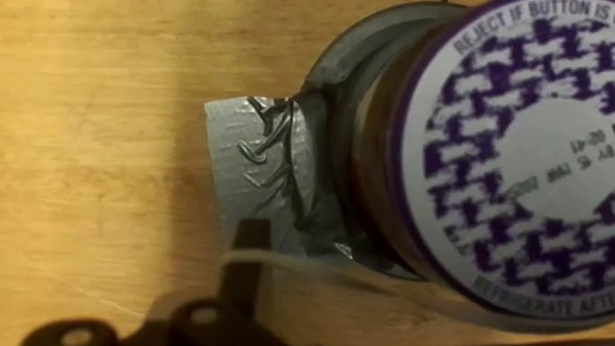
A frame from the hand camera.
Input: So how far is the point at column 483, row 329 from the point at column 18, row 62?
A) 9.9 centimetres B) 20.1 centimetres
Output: B
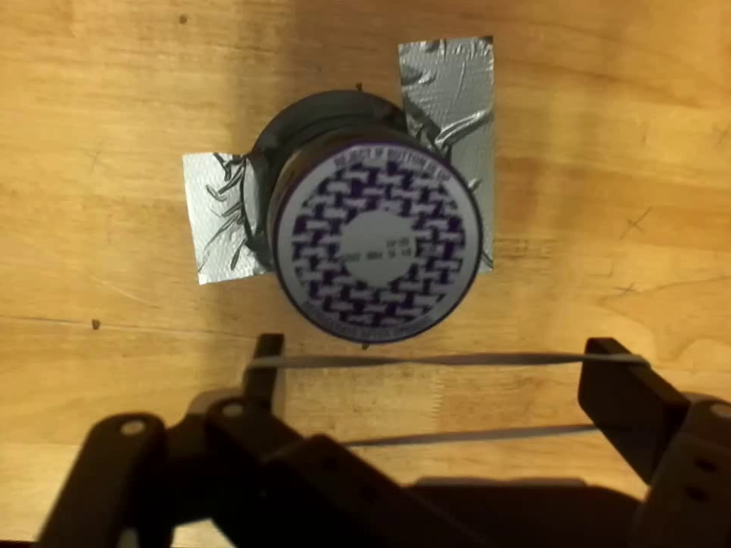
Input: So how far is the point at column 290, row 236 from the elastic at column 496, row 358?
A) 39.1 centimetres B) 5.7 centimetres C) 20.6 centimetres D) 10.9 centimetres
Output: C
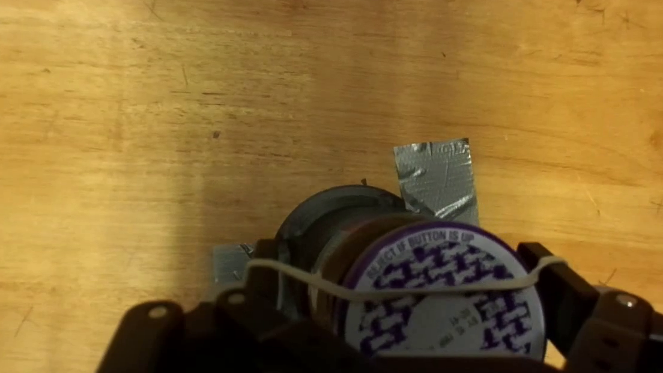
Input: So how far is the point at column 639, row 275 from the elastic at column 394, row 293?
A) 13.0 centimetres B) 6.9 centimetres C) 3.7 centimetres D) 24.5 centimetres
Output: D
